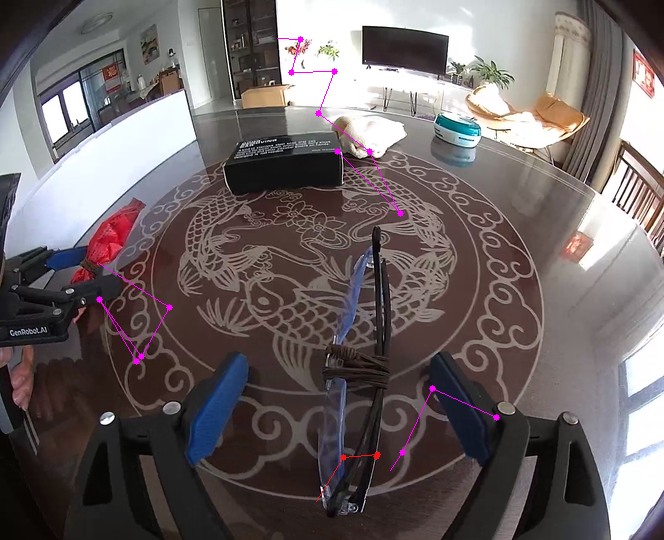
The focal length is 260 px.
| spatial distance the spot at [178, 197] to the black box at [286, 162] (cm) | 13 |
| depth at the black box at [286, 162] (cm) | 19 |
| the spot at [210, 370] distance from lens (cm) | 12 |
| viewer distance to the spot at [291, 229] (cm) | 18 |
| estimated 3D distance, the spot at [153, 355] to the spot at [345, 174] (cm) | 22 |
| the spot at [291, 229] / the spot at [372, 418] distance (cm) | 13 |
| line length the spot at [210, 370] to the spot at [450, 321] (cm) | 13 |
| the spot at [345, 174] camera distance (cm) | 23 |
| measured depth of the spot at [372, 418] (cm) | 10 |
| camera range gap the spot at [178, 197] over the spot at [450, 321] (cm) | 9 |
